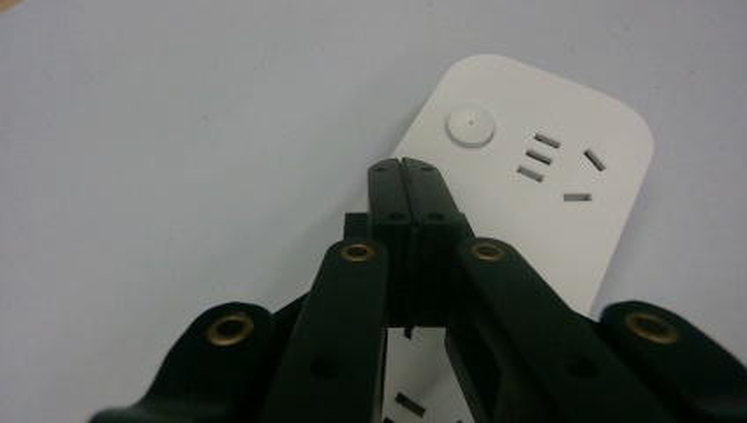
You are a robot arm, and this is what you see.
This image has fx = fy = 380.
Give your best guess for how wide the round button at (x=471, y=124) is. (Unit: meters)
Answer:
A grasp on the round button at (x=471, y=124) requires a jaw opening of about 0.014 m.
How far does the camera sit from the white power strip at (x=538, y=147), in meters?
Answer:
The white power strip at (x=538, y=147) has a depth from the camera of 0.119 m.
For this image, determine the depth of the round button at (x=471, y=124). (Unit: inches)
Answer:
Measured from the camera, the round button at (x=471, y=124) is 4.8 in away.
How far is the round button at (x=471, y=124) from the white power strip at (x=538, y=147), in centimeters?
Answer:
Taking depth into account, the round button at (x=471, y=124) and the white power strip at (x=538, y=147) are 2.2 cm apart.
